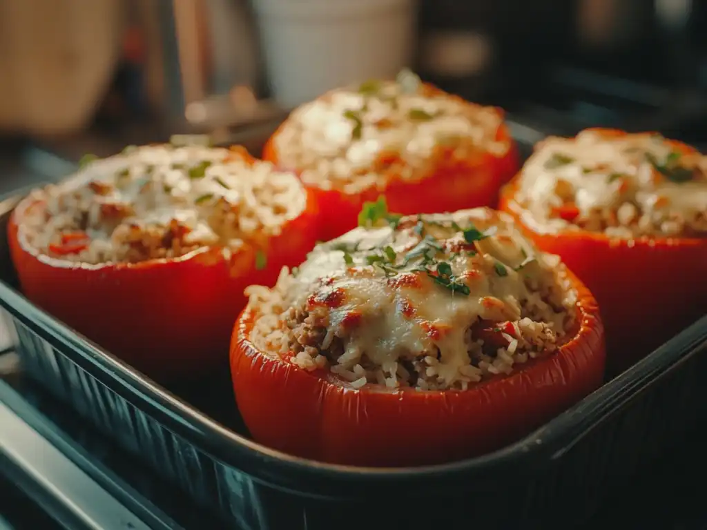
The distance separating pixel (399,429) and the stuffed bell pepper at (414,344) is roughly 2.0 centimeters.
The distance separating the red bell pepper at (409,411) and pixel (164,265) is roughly 8.9 centimeters.
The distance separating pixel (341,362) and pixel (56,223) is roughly 11.0 centimeters.
